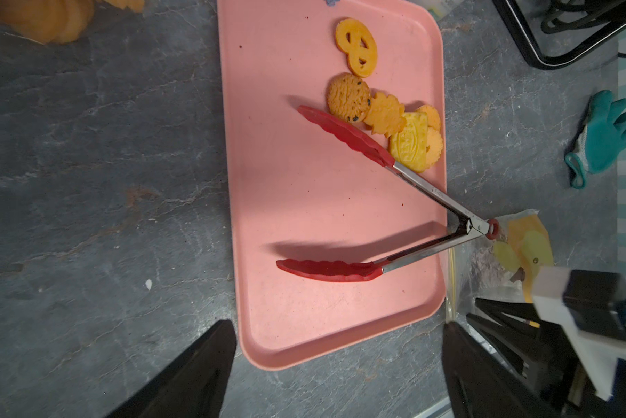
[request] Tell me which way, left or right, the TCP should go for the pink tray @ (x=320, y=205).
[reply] Should be left.
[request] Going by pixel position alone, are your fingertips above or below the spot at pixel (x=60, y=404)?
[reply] The fingertips appear above the spot at pixel (x=60, y=404) in the image.
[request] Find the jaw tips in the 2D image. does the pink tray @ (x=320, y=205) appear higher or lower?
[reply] In the 2D image, the pink tray @ (x=320, y=205) appears higher than the jaw tips.
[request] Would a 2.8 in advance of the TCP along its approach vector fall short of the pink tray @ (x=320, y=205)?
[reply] yes
